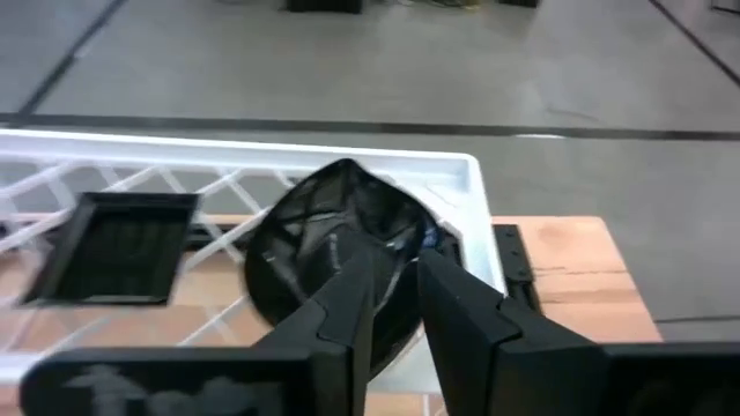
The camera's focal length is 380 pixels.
Between the point at (286, 171) and the point at (324, 319), the object deeper in the scene is the point at (286, 171).
Between the point at (532, 98) and the point at (293, 378), the object deeper in the scene is the point at (532, 98).
Between the point at (442, 194) and the point at (141, 213), the object deeper in the scene is the point at (442, 194).
From where the picture was taken, the point at (608, 66) is about 223.5 centimeters away.
